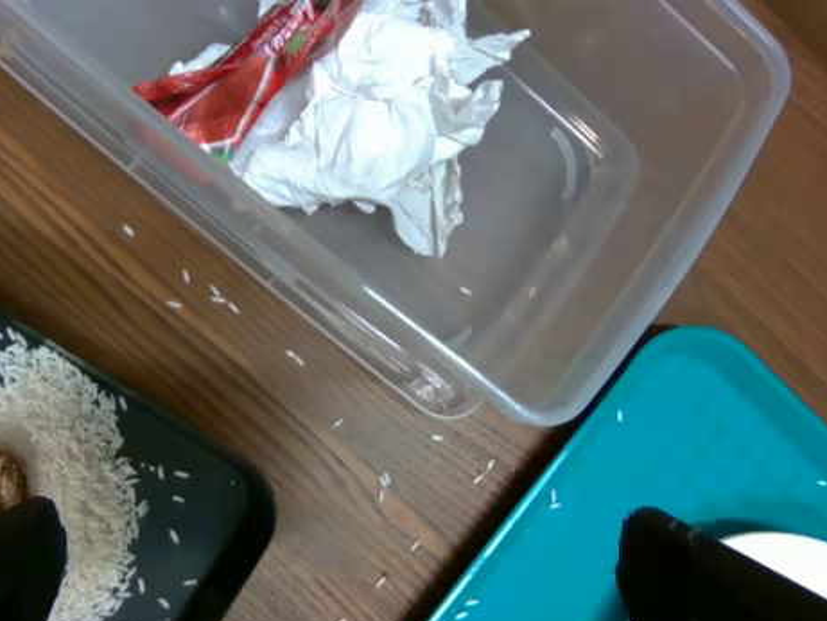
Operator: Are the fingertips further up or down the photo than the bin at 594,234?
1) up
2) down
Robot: 2
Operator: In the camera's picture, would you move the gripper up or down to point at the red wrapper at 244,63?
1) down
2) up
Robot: 2
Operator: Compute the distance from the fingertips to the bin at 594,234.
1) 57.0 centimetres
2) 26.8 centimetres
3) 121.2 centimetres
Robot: 2
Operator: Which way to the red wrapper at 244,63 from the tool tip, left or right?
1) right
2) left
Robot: 2
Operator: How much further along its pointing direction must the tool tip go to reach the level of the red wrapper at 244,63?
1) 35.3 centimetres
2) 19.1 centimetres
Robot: 2
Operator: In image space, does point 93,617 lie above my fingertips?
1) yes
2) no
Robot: 2
